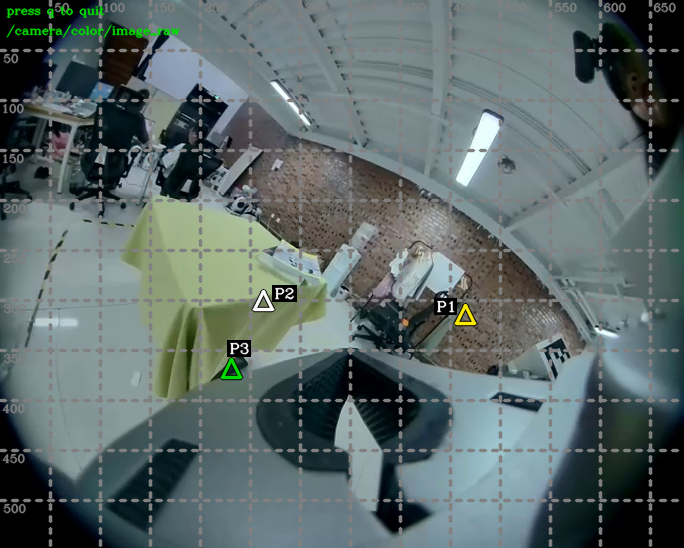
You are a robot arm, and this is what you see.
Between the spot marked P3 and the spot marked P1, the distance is 3.15 metres.
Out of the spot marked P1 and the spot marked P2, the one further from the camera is the spot marked P1.
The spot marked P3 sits 0.73 metres from the camera.
